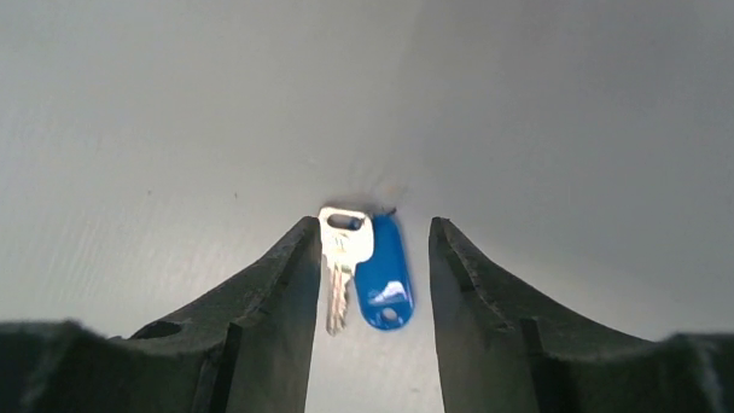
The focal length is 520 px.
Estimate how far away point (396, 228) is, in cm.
20.6
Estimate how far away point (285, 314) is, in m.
0.09
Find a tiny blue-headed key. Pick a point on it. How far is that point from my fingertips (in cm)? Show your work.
Where the fingertips would meet: pixel (373, 226), depth ≈ 14.9 cm
Tiny blue-headed key: pixel (380, 275), depth ≈ 20.6 cm
Ahead = object depth - fingertip depth = 20.6 - 14.9 = 5.7 cm
Right of the fingertips ≈ 0.2 cm
Down from the fingertips ≈ 2.6 cm
Total distance = √(ahead² + right² + down²) = √(5.7² + 0.2² + 2.6²) = 6.3 cm
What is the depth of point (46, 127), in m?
0.22
